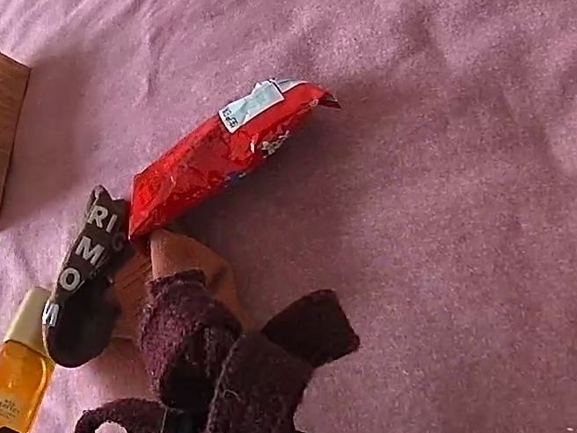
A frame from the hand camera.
Whats the length of the red wrapper located at (x=227, y=146)
(in inches) Return JSON.
Answer: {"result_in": 4.0}
Any idea how wide the red wrapper located at (x=227, y=146) is, in inches? Return JSON.
Answer: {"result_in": 1.1}
How far away does the red wrapper located at (x=227, y=146) sit from the point where this was shot, in inches? Return JSON.
Answer: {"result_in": 9.1}
